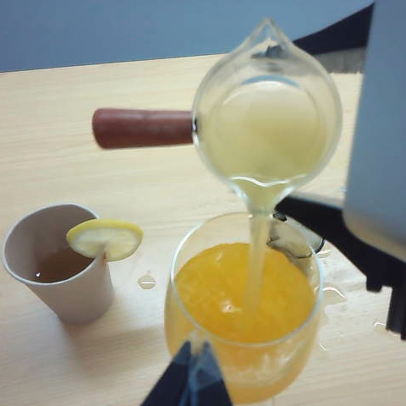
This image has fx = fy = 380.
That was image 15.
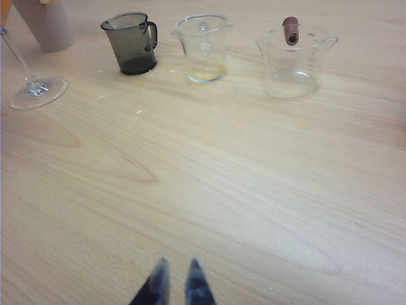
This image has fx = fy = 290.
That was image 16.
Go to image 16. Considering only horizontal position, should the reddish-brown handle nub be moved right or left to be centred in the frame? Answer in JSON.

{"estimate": "left"}

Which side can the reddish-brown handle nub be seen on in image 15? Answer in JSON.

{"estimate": "left"}

